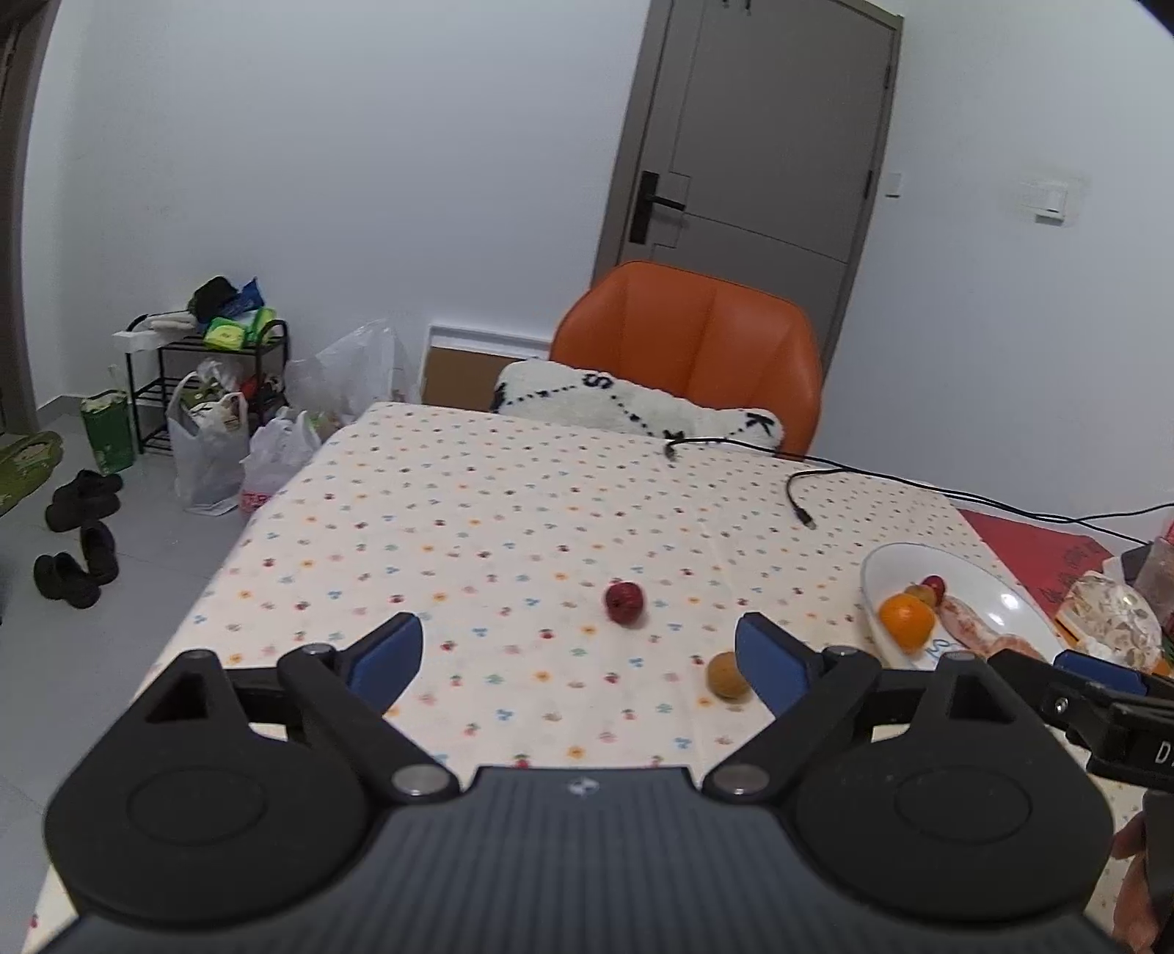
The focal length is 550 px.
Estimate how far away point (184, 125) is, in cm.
118.6
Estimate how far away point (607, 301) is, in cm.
91.0
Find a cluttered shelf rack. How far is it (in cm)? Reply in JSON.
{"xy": [148, 395], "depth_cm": 155.1}
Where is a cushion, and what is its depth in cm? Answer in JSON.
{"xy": [552, 392], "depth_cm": 84.8}
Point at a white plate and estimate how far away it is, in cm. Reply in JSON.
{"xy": [890, 568], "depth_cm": 37.1}
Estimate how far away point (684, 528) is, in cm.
42.5
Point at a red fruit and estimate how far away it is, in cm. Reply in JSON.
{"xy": [625, 597], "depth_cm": 30.9}
